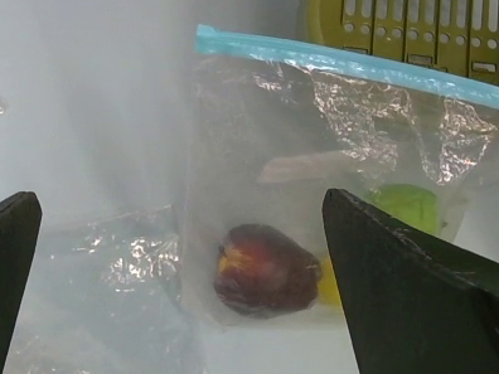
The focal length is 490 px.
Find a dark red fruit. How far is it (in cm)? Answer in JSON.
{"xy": [269, 270], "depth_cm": 40.3}
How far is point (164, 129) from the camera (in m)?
0.500
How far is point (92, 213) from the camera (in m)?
0.464
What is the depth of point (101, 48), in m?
0.537
